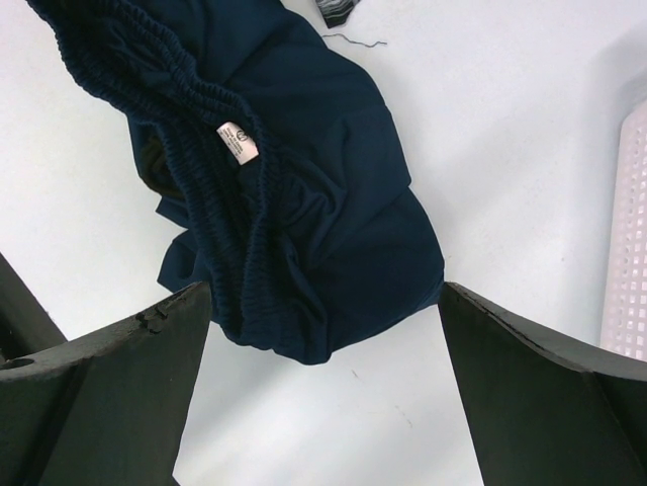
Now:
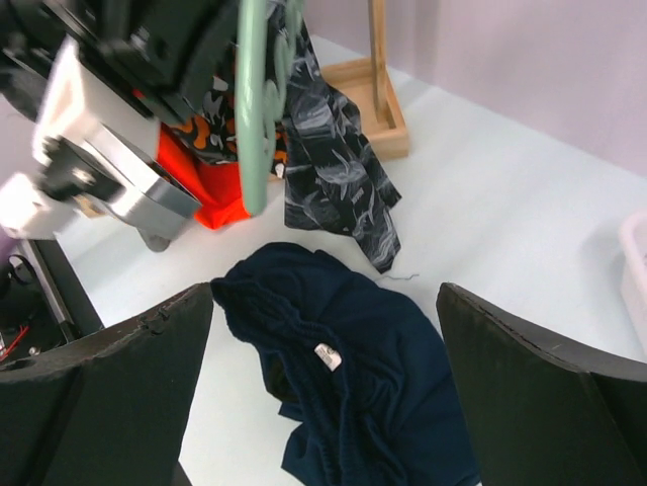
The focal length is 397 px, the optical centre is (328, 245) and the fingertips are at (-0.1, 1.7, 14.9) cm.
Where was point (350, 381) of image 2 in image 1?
[269, 189]
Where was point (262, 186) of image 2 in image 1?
out of view
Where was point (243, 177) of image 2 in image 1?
out of view
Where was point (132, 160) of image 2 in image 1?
out of view
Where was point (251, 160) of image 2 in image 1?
out of view
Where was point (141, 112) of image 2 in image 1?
out of view
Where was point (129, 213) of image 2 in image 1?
out of view
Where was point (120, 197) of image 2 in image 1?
out of view
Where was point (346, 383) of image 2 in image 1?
[263, 192]
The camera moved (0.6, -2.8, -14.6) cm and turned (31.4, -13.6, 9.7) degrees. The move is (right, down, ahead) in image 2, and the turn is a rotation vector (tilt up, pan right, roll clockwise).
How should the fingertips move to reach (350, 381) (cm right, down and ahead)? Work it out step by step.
Match in image 1: (269, 189)
Lens distortion: small
Without the rotation = (269, 189) rotated by (-31.4, 13.6, -9.7) degrees = (376, 420)
Parallax in y = 420 − 381 = 39 px
Pixels from centre = 420 − 245 = 175 px
Depth = (focal length × move down − pixels from centre × move ahead) / parallax = (397 × (-2.8) − 175 × (-14.6)) / 39 = (-1111.6 − (-2555)) / 39 = 1443.4 / 39 = 37.0 cm
Right of the camera = (x − centre x) × depth / focal length = (350 − 328) × 37.0 / 397 = 2.1 cm
Down from the camera = (y − centre y) × depth / focal length = (381 − 245) × 37.0 / 397 = 12.7 cm
From the fingertips = (right, down, depth) − fingertips = (2.1, 12.7, 37.0) − (-0.1, 1.7, 14.9) = (2.2, 11.0, 22.1) cm
Would the fingertips close on that exact spot? no
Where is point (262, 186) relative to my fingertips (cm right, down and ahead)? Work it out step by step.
Match in image 1: out of view, so can't triangulate
Depth by eye ≈ 19.0 cm
Right of the camera = (x − centre x) × depth / focal length = (262 − 328) × 19.0 / 397 = -3.2 cm
Down from the camera = (y − centre y) × depth / focal length = (186 − 245) × 19.0 / 397 = -2.8 cm
From the fingertips = (right, down, depth) − fingertips = (-3.2, -2.8, 19.0) − (-0.1, 1.7, 14.9) = (-3.1, -4.5, 4.1) cm
Would the fingertips close on that exact spot? no
